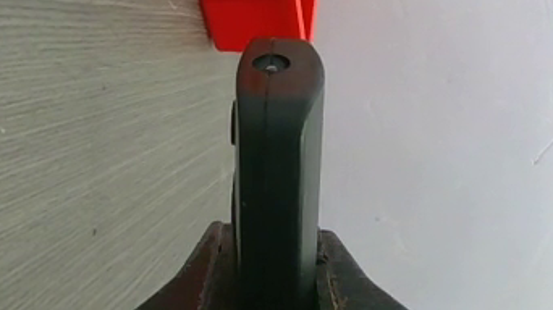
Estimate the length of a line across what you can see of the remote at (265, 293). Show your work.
True size: about 1.2 cm
Edge pixels: (237, 292), (313, 295)
Apparent size = sqrt((313 - 237)^2 + (295 - 292)^2) = 76 px
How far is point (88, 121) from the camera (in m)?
0.301
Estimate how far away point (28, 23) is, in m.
0.249
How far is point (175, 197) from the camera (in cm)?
42.8
